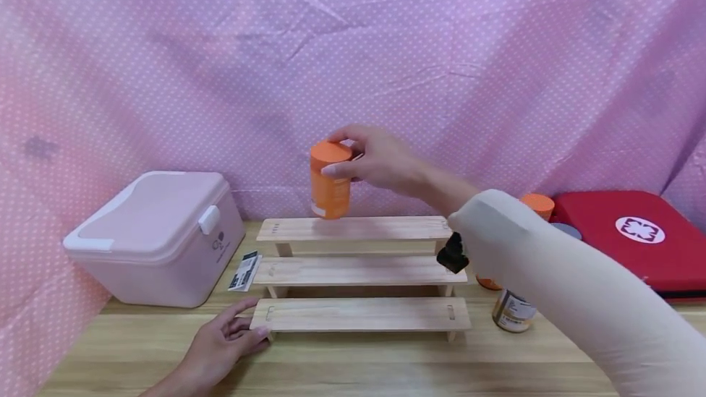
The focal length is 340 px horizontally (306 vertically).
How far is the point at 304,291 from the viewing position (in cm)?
56.0

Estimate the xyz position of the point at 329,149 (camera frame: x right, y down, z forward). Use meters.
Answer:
(-0.028, -0.065, 0.416)

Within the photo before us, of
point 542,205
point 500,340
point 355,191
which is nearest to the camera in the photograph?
point 500,340

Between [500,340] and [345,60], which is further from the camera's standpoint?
[345,60]

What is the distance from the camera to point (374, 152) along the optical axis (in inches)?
14.21

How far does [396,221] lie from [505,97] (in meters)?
0.278

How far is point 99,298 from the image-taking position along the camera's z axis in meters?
0.541

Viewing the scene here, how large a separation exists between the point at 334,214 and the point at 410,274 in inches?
5.64

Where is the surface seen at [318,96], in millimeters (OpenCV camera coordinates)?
(-55, -184, 566)

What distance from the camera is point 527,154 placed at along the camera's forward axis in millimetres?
602

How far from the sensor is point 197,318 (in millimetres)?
514

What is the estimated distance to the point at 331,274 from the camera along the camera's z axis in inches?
18.60

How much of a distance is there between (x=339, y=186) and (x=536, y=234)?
240 mm

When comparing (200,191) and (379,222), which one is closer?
(379,222)

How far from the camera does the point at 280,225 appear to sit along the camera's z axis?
51.6 centimetres

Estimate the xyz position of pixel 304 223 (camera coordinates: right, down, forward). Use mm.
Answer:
(-74, 43, 513)

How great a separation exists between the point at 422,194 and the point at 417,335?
0.818ft

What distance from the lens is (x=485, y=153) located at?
595 millimetres

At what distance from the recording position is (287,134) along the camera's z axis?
59.5 cm

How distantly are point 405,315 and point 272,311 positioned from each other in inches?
7.36

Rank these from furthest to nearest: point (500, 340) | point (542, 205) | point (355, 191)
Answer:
point (355, 191) > point (542, 205) > point (500, 340)

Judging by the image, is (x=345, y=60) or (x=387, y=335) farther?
(x=345, y=60)

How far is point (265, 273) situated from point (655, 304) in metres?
0.425
